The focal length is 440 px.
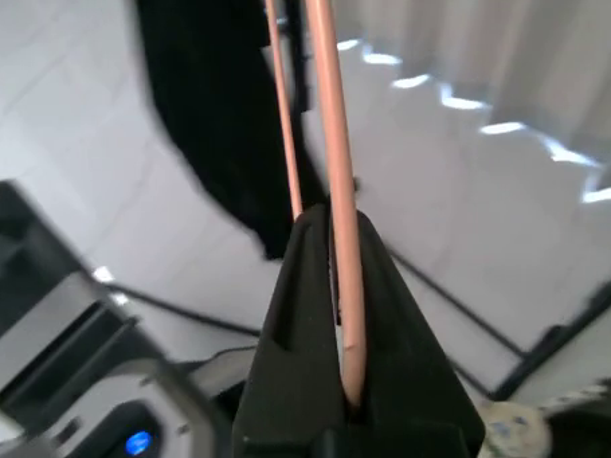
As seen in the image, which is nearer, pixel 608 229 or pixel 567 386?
pixel 567 386

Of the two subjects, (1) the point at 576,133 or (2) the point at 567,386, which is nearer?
(2) the point at 567,386

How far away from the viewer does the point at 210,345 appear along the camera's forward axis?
46.73 inches

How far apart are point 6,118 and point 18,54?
464mm

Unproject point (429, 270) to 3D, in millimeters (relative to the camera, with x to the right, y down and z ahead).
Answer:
(356, 119, 1262)

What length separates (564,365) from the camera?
108.9cm

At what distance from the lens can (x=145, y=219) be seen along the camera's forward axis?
1.44 m

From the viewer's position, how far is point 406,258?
1289mm

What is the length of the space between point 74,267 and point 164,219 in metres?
0.99

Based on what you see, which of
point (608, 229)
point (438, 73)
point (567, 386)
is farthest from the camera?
point (438, 73)

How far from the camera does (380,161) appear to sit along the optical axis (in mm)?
1497

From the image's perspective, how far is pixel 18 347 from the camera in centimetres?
43.1

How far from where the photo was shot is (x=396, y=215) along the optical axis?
137.8cm

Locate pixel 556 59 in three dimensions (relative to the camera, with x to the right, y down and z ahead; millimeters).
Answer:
(713, -481, 1236)

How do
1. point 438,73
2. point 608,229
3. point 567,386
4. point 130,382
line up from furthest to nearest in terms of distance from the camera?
1. point 438,73
2. point 608,229
3. point 567,386
4. point 130,382

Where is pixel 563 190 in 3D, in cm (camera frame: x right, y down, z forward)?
(80.1, -12.2, 135.8)

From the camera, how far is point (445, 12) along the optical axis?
1393 millimetres

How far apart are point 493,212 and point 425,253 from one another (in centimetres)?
26.0

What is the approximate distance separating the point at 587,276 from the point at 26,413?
1.32 m

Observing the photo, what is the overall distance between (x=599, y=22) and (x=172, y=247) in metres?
1.32

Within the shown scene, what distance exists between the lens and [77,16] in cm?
214.4

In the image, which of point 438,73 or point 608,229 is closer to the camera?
point 608,229

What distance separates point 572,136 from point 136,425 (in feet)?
4.79
